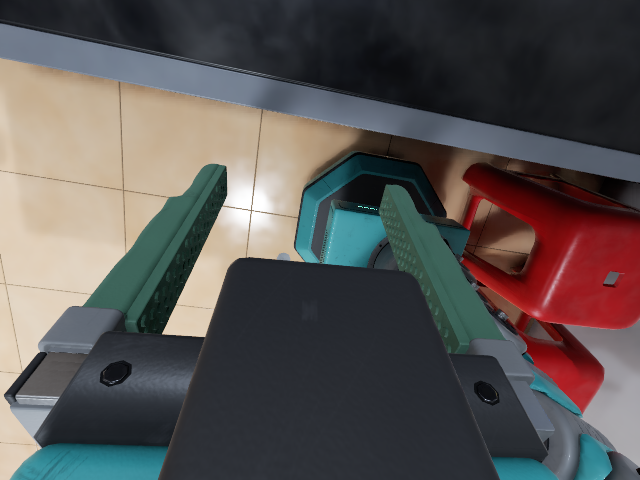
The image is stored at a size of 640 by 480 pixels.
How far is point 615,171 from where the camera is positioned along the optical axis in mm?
225

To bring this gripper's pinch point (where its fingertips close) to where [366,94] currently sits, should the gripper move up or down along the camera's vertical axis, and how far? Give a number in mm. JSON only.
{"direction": "up", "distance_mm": 64}

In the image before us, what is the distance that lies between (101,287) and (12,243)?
141.9 cm

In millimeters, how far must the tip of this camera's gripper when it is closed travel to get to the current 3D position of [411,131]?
90

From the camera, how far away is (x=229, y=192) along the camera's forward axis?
1066 millimetres

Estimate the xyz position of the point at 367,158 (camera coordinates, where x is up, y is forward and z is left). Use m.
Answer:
(0.236, 0.921, -0.138)

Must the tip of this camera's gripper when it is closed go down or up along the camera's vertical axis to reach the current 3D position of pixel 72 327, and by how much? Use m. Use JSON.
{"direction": "down", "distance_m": 0.045}

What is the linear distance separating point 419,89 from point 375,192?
0.739 metres

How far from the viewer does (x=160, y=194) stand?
1.056 m

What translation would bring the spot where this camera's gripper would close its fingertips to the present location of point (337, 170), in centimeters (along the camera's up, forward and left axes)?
(17.7, 76.5, -5.8)

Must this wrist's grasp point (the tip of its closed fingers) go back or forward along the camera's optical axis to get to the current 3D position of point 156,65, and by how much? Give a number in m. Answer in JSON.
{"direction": "forward", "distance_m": 0.020}

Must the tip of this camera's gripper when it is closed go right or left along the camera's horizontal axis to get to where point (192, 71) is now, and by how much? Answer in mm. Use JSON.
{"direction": "left", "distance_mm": 68}

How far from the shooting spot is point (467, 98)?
0.201 meters

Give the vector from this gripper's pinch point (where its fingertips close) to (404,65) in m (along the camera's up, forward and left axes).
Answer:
(0.079, 0.026, -0.058)

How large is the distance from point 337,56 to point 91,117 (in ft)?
3.531

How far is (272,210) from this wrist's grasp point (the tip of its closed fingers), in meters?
0.946

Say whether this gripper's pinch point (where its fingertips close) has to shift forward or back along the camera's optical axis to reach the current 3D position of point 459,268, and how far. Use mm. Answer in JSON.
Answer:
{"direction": "back", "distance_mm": 55}

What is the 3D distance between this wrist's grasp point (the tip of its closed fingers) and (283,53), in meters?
0.087

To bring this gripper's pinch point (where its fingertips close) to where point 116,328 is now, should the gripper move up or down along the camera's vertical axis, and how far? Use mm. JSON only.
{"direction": "down", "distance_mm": 46}

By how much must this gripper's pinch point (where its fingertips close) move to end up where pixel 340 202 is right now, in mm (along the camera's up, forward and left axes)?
(51, 486, -49)
